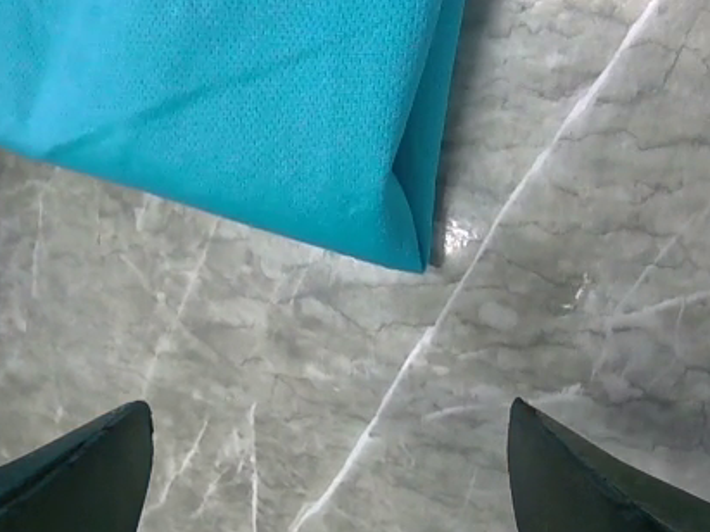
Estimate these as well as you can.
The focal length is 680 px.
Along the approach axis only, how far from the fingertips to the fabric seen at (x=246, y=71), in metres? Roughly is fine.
0.07 metres in the pointing direction.
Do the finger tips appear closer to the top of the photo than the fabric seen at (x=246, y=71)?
No.
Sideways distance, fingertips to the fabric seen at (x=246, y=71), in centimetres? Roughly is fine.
Approximately 2 centimetres left.
